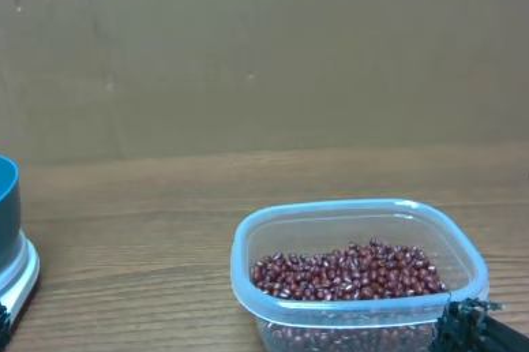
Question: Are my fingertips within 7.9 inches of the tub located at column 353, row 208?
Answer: no

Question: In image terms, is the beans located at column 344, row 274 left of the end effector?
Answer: no

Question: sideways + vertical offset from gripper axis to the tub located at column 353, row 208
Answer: 4.0 inches to the right, 4.2 inches down

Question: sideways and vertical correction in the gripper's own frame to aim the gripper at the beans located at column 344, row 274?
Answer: 3.3 inches to the right, 5.2 inches down

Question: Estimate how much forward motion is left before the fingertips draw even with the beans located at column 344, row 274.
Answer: 7.2 inches

